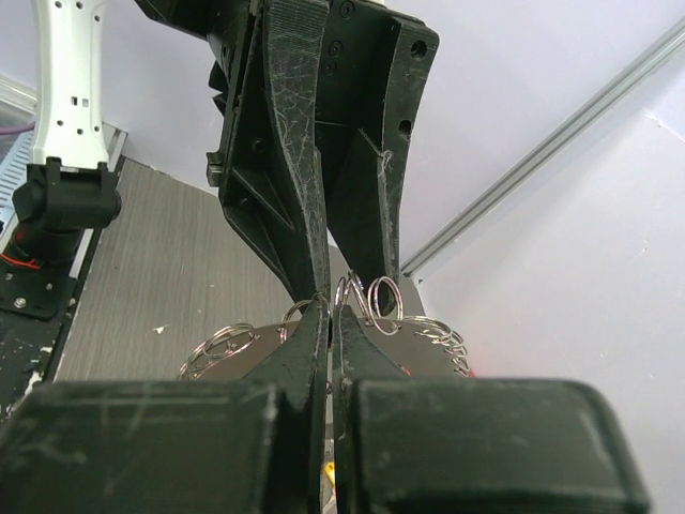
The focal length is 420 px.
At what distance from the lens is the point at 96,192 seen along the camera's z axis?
0.446 m

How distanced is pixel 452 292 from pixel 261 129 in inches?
34.90

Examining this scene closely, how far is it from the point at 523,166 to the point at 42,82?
0.860 metres

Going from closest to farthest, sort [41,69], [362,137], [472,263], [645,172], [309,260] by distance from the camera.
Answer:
1. [309,260]
2. [362,137]
3. [41,69]
4. [645,172]
5. [472,263]

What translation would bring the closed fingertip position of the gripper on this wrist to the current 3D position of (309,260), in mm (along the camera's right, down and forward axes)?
(-8, -18, 12)

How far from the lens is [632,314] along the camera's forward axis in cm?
67.8

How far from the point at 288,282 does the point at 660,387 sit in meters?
0.691

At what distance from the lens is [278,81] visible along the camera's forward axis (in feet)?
0.493

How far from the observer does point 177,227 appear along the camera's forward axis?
2.257 feet

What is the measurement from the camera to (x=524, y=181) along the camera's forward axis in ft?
3.025

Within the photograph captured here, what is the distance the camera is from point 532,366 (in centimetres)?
78.2

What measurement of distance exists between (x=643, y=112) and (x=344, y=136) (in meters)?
0.828

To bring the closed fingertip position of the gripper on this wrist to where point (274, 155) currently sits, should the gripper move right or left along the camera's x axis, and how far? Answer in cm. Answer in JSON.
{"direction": "left", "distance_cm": 2.4}

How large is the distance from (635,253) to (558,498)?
2.728 feet

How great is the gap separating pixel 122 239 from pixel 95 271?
0.074 metres

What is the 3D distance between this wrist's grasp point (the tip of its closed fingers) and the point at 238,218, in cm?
7.3

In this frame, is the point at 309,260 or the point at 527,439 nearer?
the point at 527,439

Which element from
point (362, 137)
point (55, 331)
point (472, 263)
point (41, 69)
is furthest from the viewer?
point (472, 263)

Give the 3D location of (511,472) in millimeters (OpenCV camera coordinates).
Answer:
(13, 15, 30)

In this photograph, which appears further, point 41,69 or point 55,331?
point 55,331

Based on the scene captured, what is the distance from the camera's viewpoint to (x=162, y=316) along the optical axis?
1.859 feet

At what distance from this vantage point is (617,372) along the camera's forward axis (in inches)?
26.33

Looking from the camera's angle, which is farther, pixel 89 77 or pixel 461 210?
pixel 461 210

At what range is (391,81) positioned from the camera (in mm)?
173

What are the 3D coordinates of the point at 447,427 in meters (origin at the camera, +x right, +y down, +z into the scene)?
(0.009, 0.013, 0.033)

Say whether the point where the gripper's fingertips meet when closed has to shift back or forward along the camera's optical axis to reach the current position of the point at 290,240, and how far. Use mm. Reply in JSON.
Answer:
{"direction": "forward", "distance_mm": 23}

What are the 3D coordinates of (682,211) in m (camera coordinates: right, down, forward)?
(0.554, -0.081, 0.667)
